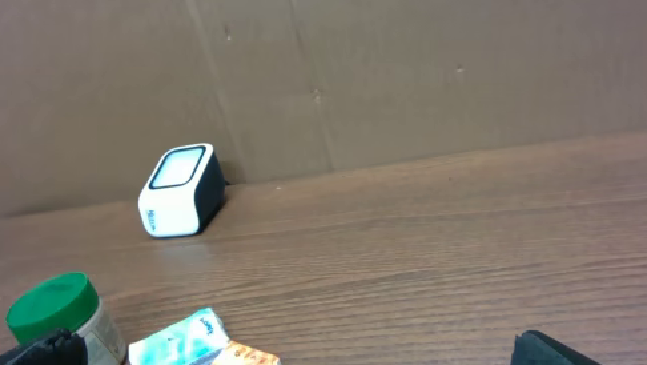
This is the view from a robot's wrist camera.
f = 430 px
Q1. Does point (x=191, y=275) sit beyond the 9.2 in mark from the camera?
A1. Yes

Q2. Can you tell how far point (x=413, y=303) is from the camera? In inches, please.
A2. Roughly 14.4 in

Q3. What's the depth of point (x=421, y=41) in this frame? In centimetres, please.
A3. Roughly 55.9 cm

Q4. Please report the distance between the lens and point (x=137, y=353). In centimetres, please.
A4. Roughly 33.6 cm

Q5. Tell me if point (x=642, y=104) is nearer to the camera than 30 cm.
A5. No

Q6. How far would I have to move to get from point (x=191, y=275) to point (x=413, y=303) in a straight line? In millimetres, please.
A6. Roughly 258 mm

